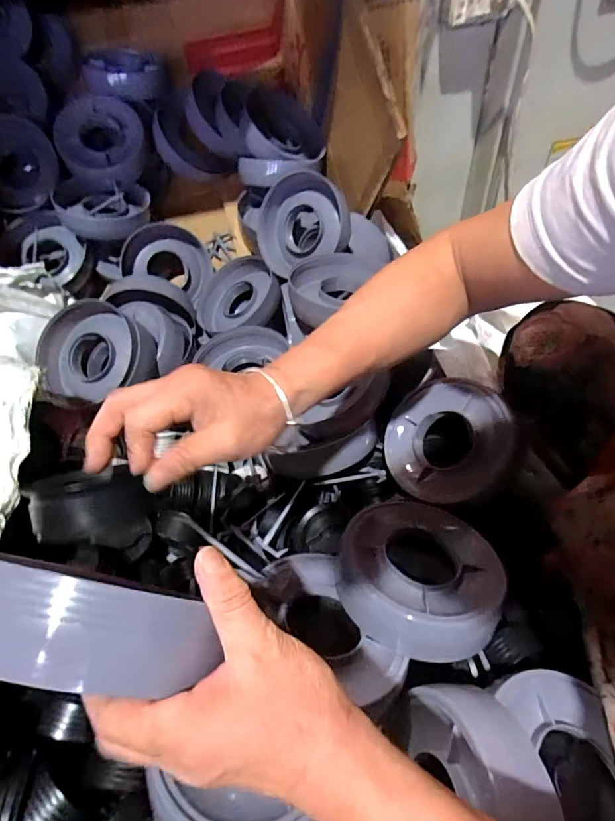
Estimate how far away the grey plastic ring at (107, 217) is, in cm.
73.4
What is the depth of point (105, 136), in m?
0.701
